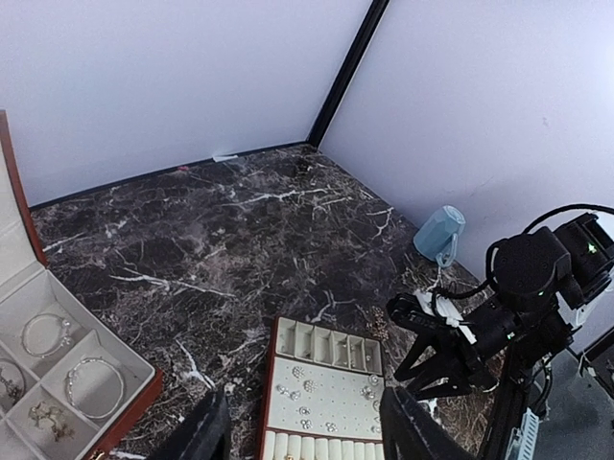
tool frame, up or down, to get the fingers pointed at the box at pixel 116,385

For pointing at the box at pixel 116,385, the required vertical shift in the gripper frame is down.

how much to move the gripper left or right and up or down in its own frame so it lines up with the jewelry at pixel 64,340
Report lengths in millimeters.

To center the jewelry at pixel 64,340 on the tool axis, the gripper moves 255mm to the left and 134mm down.

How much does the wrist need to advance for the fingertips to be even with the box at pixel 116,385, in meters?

The approach-axis offset between the TCP and the box at pixel 116,385 is 0.126m.

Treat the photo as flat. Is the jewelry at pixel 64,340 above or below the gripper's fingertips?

In the photo, the jewelry at pixel 64,340 is above the gripper's fingertips.

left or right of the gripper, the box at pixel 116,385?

Relative to the gripper, the box at pixel 116,385 is on the left.

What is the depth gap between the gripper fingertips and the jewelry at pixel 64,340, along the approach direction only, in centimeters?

The approach-axis offset between the TCP and the jewelry at pixel 64,340 is 14.3cm.

